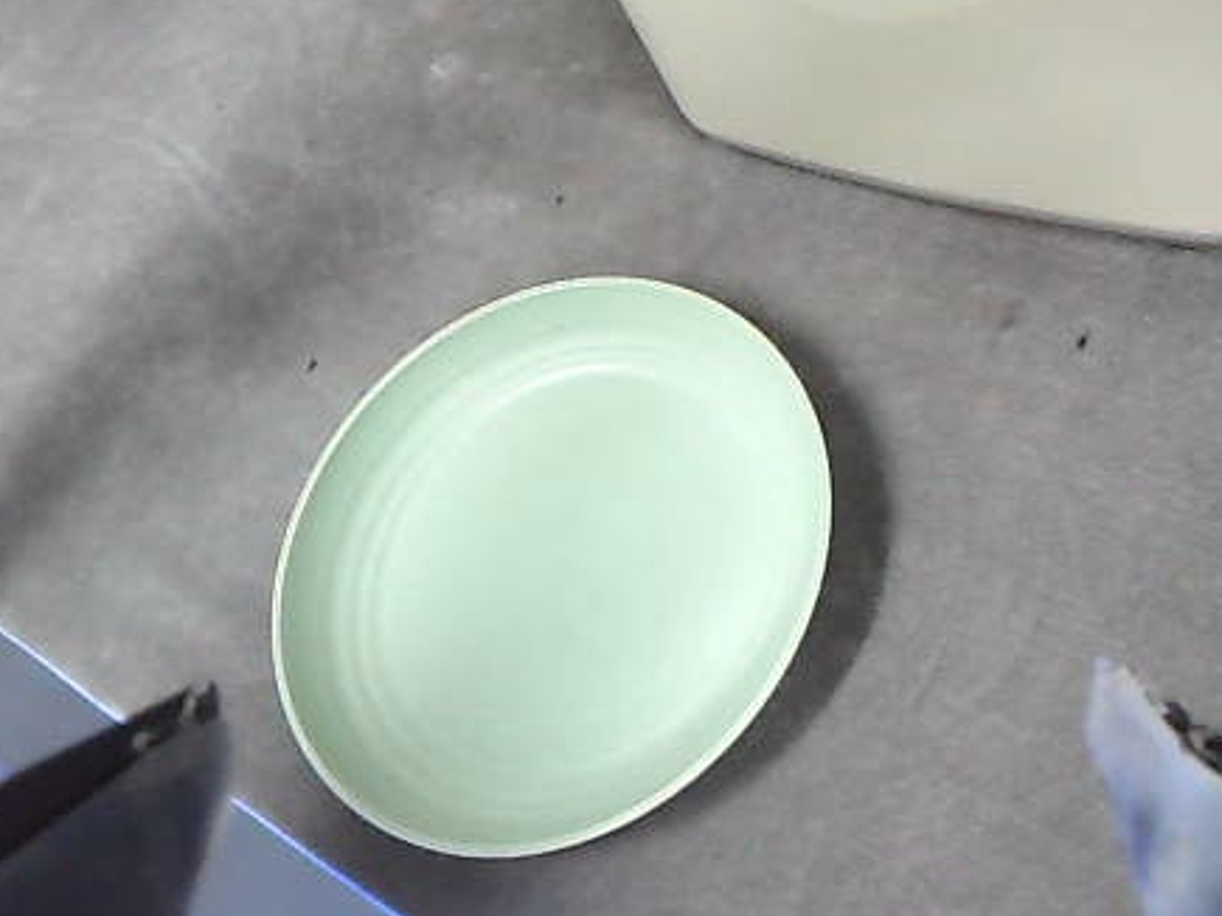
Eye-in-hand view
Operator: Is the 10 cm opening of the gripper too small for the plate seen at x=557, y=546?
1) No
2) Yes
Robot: 2
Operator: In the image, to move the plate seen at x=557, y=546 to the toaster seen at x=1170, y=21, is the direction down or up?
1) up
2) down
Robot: 1
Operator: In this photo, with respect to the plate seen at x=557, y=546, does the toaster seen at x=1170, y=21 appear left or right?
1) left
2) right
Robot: 2
